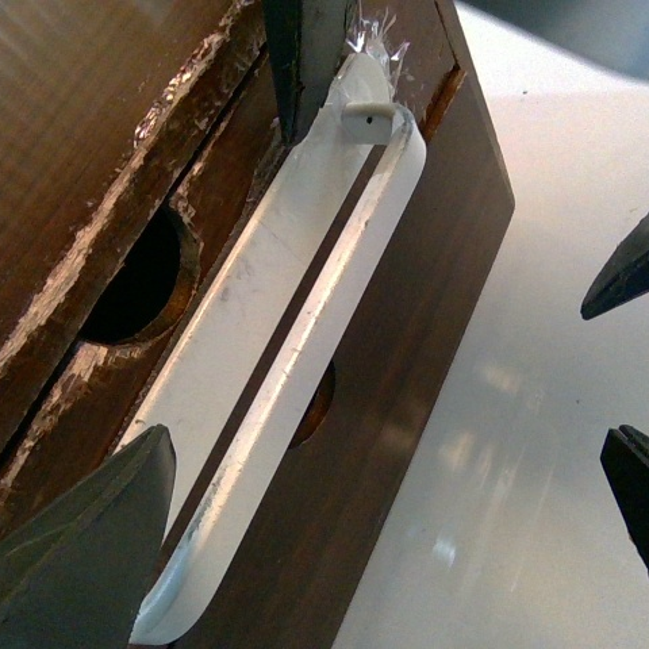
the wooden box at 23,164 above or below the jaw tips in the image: above
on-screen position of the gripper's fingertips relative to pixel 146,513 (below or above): above
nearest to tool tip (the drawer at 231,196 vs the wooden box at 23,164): drawer
